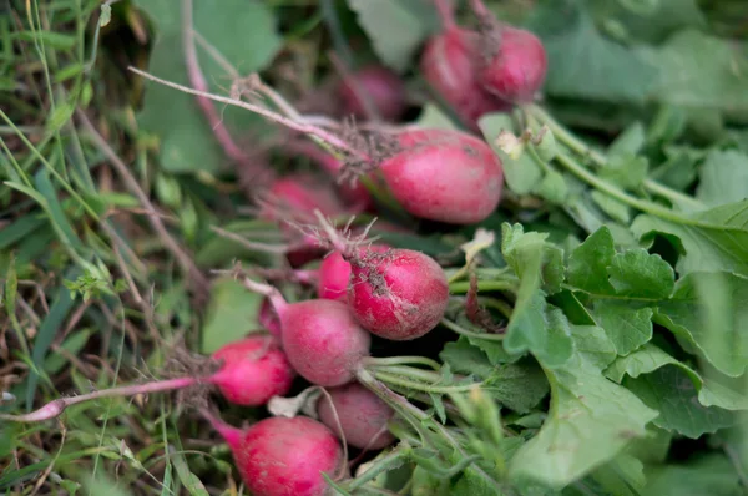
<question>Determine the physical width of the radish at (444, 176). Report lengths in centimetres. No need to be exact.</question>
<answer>roughly 3 cm</answer>
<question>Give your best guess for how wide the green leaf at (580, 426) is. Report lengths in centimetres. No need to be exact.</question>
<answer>roughly 4 cm</answer>
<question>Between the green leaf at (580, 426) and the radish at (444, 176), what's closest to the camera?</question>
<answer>the green leaf</answer>
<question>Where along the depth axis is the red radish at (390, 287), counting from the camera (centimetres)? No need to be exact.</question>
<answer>roughly 31 cm</answer>
